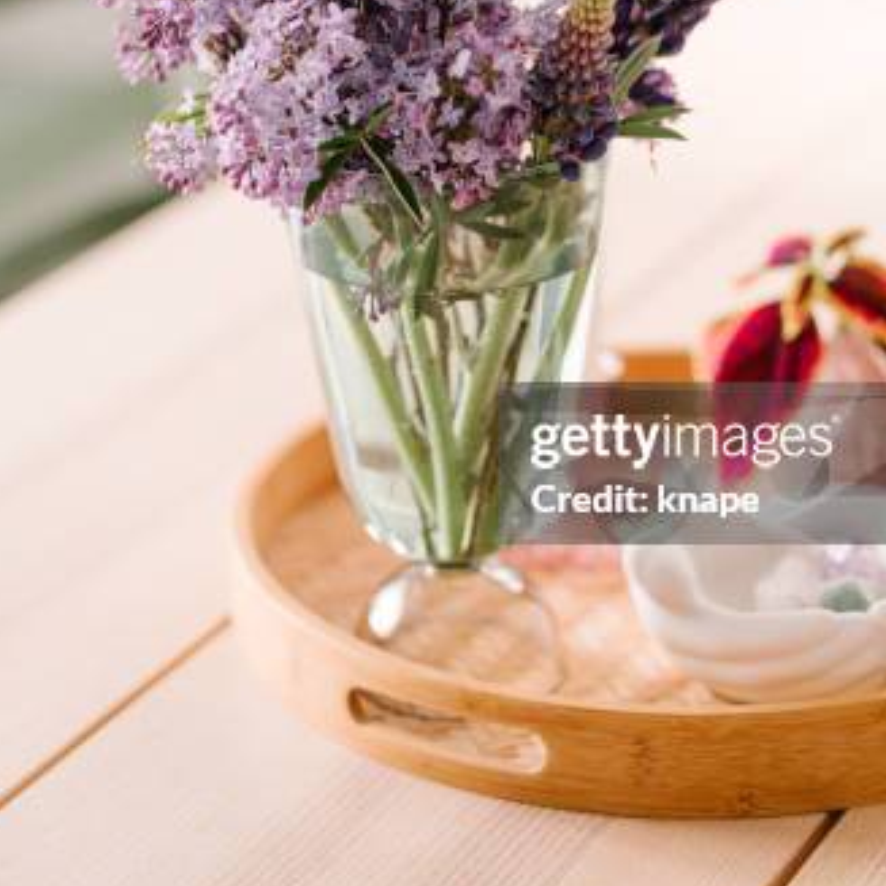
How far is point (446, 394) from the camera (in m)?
1.052
